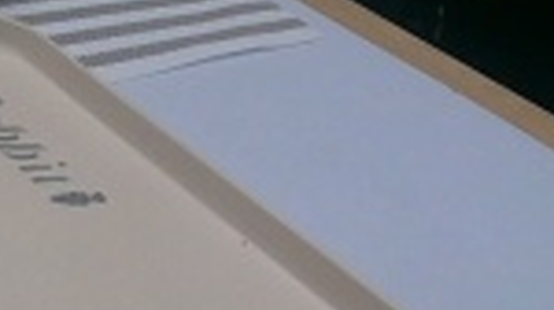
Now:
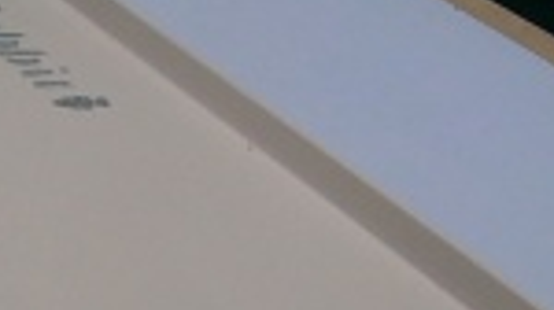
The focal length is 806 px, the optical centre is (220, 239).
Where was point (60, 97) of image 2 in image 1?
[57, 193]
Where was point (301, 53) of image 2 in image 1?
[296, 141]
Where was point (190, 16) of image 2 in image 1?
[188, 105]
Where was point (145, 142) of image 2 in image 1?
[139, 237]
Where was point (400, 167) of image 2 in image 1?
[394, 259]
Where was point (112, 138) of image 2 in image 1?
[106, 234]
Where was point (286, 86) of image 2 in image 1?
[281, 176]
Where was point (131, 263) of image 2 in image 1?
out of view
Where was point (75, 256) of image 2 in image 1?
out of view
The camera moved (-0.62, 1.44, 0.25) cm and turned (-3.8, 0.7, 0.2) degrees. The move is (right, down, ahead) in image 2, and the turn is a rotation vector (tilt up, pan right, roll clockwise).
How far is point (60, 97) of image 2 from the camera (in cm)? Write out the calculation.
In image 1: (57, 193)
Lens distortion: small
With the camera's turn undone = (57, 193) rotated by (3.8, -0.7, -0.2) degrees = (45, 139)
Parallax in y = 139 - 97 = 42 px
Pixels from centre = 139 - 239 = -100 px
Depth = (focal length × move down - pixels from centre × move ahead) / parallax = (806 × 1.44 - (-100) × 0.25) / 42 = (1160.64 - (-25)) / 42 = 1185.64 / 42 = 28.2 cm
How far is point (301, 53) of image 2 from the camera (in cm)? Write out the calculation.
In image 1: (296, 141)
Lens distortion: small
With the camera's turn undone = (296, 141) rotated by (3.8, -0.7, -0.2) degrees = (286, 86)
Parallax in y = 86 - 53 = 33 px
Pixels from centre = 86 - 239 = -153 px
Depth = (focal length × move down - pixels from centre × move ahead) / parallax = (806 × 1.44 - (-153) × 0.25) / 33 = (1160.64 - (-38.25)) / 33 = 1198.89 / 33 = 36.3 cm
